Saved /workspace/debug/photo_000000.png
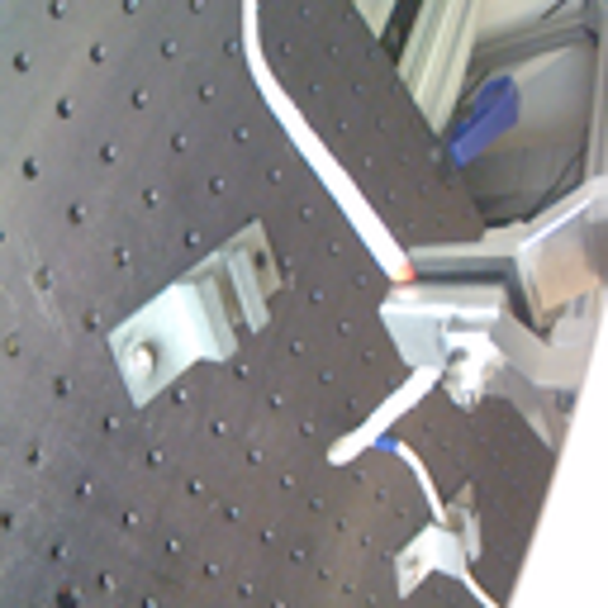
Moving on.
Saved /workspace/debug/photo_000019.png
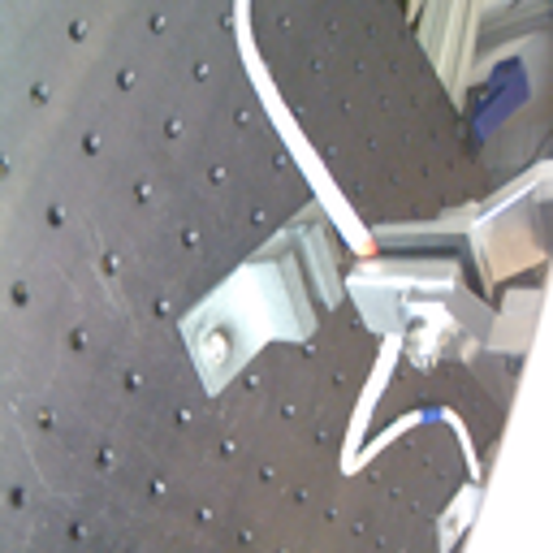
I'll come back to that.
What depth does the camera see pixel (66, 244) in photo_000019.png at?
around 6 inches
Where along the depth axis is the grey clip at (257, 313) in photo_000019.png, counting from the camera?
around 8 inches
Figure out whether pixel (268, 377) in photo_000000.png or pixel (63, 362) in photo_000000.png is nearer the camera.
pixel (63, 362) in photo_000000.png
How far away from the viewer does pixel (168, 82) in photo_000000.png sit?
around 9 inches
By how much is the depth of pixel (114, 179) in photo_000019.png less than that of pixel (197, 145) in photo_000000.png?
3 inches
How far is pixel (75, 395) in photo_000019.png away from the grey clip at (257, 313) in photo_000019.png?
around 3 inches
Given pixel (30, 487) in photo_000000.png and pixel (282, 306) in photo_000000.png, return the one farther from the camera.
pixel (282, 306) in photo_000000.png
